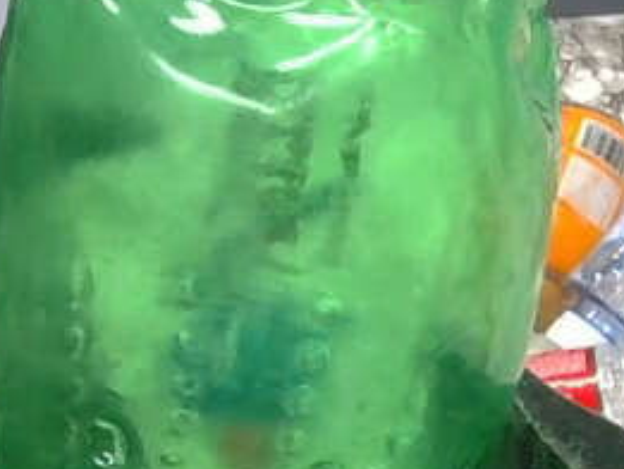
[INFO] depth at pixel (326, 352): 3.3 inches
[INFO] pixel (574, 180) distance from lens: 19.1 inches
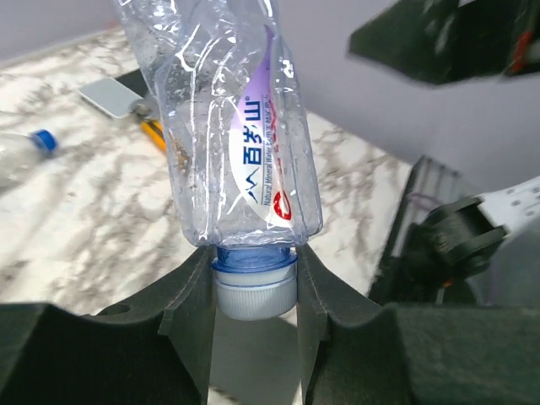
[INFO] depth at pixel (64, 165): 18.5 inches
[INFO] pixel (94, 183) distance from lens: 18.3 inches
